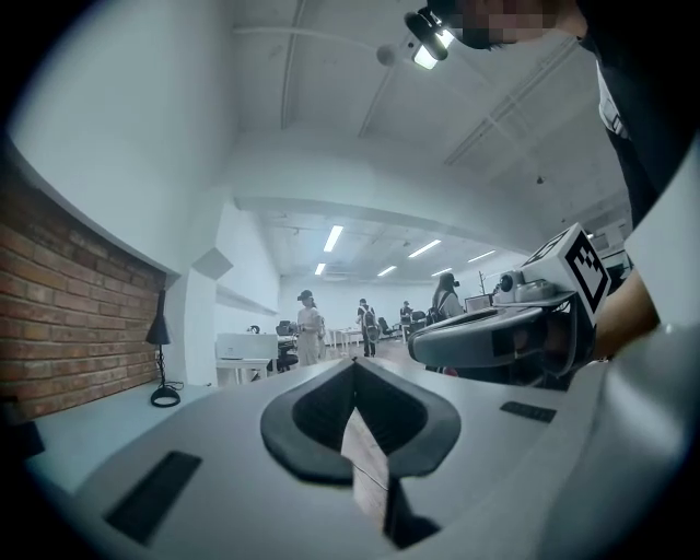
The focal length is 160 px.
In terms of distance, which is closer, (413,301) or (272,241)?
(272,241)

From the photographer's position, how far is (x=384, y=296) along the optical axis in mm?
5594

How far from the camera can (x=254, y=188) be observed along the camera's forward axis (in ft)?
3.966

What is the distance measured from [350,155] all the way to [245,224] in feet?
5.493

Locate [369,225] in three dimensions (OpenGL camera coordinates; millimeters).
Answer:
(450, 1164, -3535)

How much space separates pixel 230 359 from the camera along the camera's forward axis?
1341 mm

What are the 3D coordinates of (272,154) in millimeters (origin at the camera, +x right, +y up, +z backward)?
(-744, 1221, -1322)

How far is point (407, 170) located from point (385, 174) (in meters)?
0.399

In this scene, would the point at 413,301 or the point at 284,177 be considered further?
the point at 413,301

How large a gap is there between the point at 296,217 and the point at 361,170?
5.913 feet

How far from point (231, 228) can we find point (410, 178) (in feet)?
6.618

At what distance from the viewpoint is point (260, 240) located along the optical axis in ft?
9.815

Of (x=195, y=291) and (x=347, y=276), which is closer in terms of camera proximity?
(x=195, y=291)

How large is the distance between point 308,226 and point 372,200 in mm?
2156

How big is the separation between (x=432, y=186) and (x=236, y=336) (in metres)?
2.891

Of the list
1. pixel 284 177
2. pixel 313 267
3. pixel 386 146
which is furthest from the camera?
pixel 313 267

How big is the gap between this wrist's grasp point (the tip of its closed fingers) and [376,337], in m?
4.627

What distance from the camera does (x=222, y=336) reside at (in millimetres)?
1363

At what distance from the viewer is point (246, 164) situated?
4.012 ft

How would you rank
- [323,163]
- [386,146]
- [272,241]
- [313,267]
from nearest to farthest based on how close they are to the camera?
[323,163] < [386,146] < [272,241] < [313,267]

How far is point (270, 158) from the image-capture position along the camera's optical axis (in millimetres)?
1309

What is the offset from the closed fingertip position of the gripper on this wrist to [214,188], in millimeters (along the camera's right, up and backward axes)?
(-1068, 769, -896)

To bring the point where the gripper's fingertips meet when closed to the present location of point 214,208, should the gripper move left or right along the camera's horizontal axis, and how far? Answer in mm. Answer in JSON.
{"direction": "left", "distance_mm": 991}

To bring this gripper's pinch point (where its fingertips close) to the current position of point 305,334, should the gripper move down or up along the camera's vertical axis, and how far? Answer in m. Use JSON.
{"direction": "down", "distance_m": 0.770}

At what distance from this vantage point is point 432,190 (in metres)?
1.874

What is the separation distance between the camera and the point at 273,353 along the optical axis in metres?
1.468

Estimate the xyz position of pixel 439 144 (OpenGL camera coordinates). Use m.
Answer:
(1.305, 1.934, -1.827)
